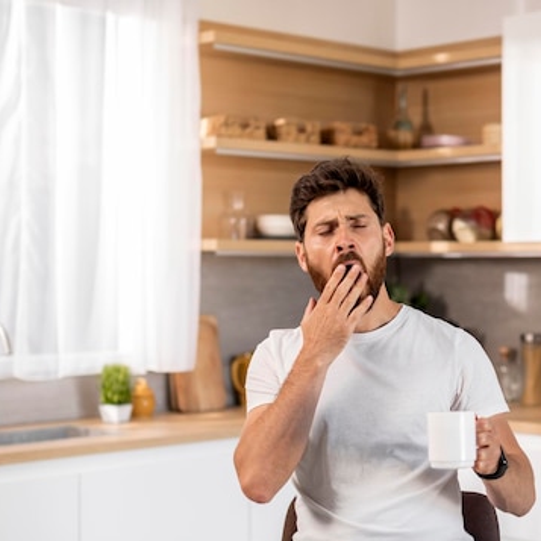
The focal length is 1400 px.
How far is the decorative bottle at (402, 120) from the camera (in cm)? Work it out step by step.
Endpoints: (401, 85), (408, 148)
Physical size ≈ 25.3 cm
Size in the image = √((408 - 401)² + (148 - 85)²) = 63 px
Depth = focal length · physical size / size in the image = 1400 · 25.3 / 63 = 562.2 cm
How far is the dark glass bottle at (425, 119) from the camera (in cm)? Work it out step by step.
Endpoints: (427, 88), (420, 147)
Physical size ≈ 24.3 cm
Size in the image = √((427 - 420)² + (147 - 88)²) = 59 px
Depth = focal length · physical size / size in the image = 1400 · 24.3 / 59 = 576.6 cm
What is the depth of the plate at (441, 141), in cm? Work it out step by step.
Endpoints: (420, 140), (467, 140)
Physical size ≈ 18.5 cm
Size in the image = 467 - 420 = 47 px
Depth = focal length · physical size / size in the image = 1400 · 18.5 / 47 = 551.1 cm
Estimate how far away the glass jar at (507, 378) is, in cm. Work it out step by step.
Endpoints: (506, 345), (512, 403)
Physical size ≈ 22.1 cm
Size in the image = √((512 - 506)² + (403 - 345)²) = 58 px
Depth = focal length · physical size / size in the image = 1400 · 22.1 / 58 = 533.4 cm
